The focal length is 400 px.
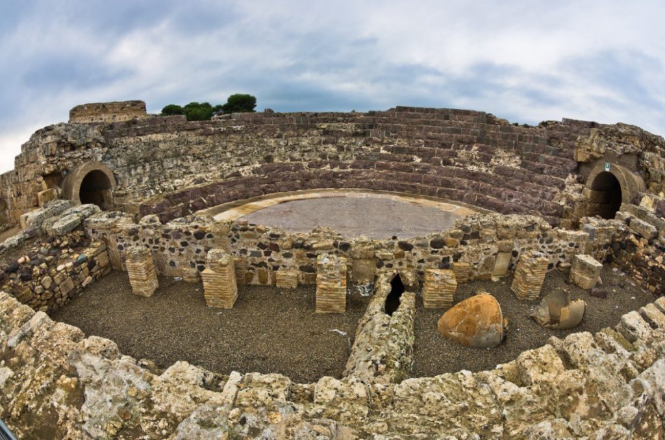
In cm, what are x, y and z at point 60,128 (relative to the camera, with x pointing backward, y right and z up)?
(-1218, -830, 281)

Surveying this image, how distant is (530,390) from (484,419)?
668 millimetres

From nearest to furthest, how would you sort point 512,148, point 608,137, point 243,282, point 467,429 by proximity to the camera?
point 467,429
point 243,282
point 608,137
point 512,148

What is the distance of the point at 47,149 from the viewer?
38.5ft

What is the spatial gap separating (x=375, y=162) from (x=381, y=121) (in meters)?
2.51

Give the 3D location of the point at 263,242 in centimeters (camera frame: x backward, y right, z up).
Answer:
(-824, -143, -46)

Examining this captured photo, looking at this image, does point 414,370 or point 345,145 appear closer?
point 414,370

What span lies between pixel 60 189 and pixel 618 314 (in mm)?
14619

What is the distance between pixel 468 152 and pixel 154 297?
515 inches

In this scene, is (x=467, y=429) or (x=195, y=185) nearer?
(x=467, y=429)

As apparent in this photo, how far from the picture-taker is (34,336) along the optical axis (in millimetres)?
4789

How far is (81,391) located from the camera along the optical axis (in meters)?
4.12

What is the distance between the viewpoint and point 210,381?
176 inches

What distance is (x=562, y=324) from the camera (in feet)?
23.2

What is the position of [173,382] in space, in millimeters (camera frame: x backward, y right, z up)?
(-4211, -1677, -1718)

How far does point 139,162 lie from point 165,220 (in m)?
2.82

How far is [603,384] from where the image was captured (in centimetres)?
393

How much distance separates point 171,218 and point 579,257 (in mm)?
11660

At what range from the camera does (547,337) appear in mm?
6879

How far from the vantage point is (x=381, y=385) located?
4.32 m

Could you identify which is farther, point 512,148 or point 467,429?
point 512,148

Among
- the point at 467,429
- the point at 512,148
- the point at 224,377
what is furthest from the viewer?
the point at 512,148

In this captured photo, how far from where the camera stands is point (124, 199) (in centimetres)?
1327
